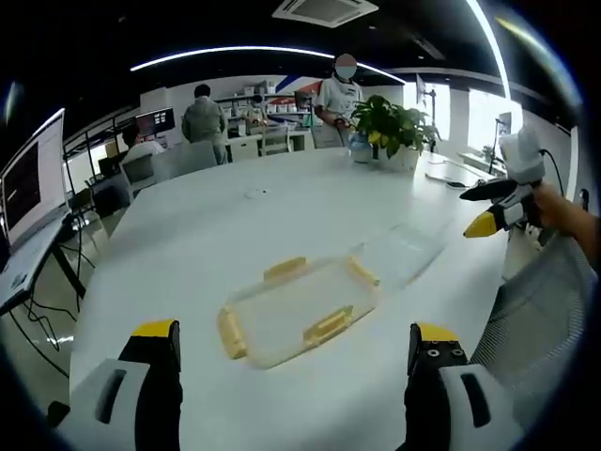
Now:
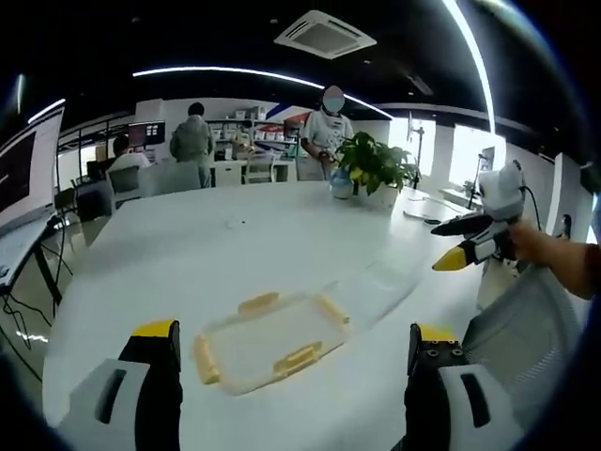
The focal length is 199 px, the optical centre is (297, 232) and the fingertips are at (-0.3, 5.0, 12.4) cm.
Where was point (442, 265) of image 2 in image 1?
[473, 231]
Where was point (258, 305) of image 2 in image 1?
[284, 272]
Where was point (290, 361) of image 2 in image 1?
[321, 328]
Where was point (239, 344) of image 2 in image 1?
[266, 314]
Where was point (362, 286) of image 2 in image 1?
[389, 247]
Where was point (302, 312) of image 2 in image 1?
[331, 276]
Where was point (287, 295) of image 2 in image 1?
[313, 260]
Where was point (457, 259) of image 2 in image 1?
[487, 225]
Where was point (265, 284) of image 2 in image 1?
[290, 250]
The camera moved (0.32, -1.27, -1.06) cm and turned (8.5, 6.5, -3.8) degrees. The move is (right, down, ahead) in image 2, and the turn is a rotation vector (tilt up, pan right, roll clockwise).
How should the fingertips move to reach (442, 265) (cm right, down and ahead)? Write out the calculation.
In image 1: (473, 231)
Lens distortion: too large to triangulate
Estimated depth ≈ 21.4 cm
Right of the camera ≈ 19.8 cm
Down from the camera ≈ 4.4 cm
Offset = (right, down, depth) − fingertips = (19.8, 4.4, 21.4) − (-0.3, 5.0, 12.4) = (20.1, -0.6, 9.0) cm
Would the fingertips close on that exact spot? no
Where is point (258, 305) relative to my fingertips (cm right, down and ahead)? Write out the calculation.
In image 1: (284, 272)
Lens distortion: small
With the camera's turn undone = (284, 272) rotated by (-8.5, -6.5, 3.8) degrees = (256, 303)
Disparity in x = 256 − 258 = -2 px, too small to triangulate
Estimated depth ≈ 25.1 cm
Right of the camera ≈ -5.2 cm
Down from the camera ≈ 9.8 cm
Offset = (right, down, depth) − fingertips = (-5.2, 9.8, 25.1) − (-0.3, 5.0, 12.4) = (-4.9, 4.8, 12.7) cm
Would the fingertips close on that exact spot? no
